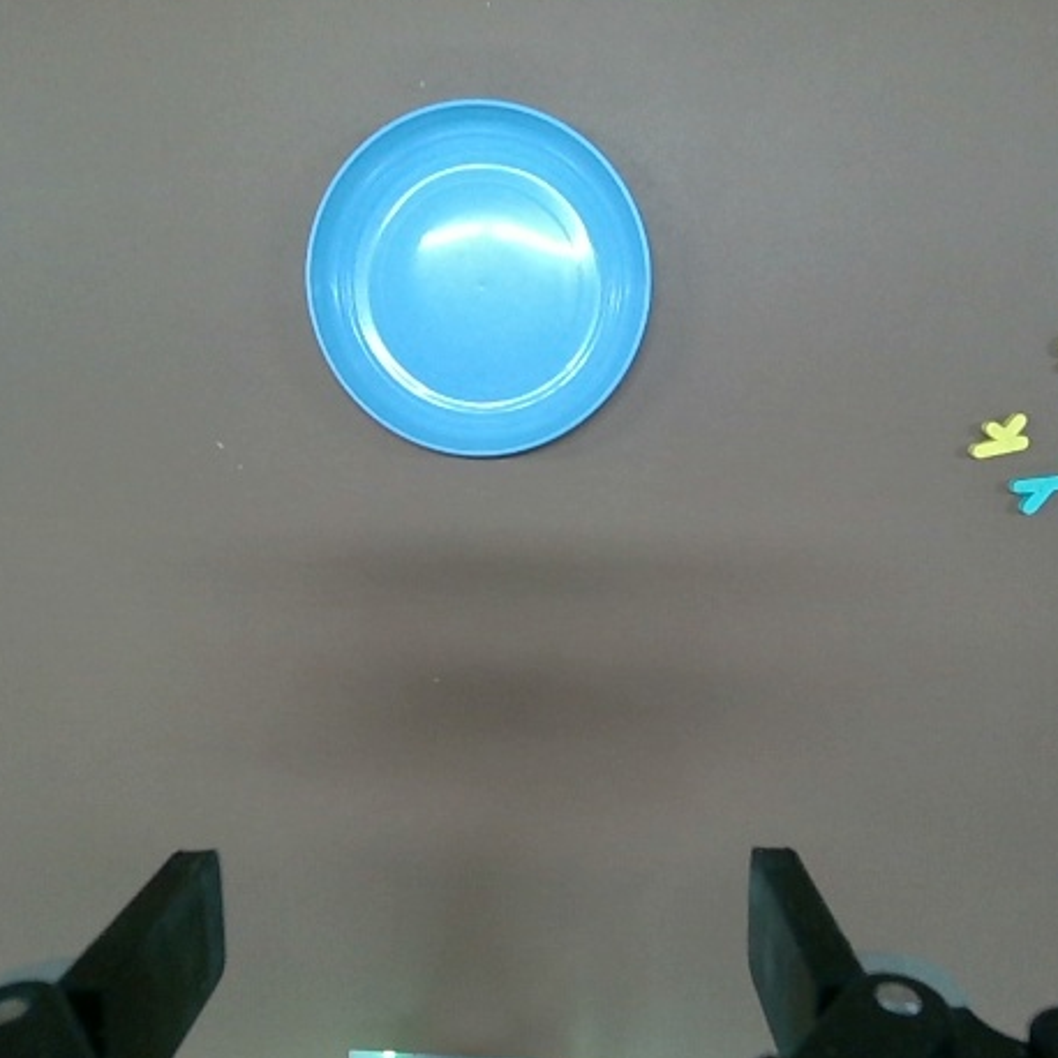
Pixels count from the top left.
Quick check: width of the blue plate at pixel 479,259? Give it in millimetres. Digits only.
198
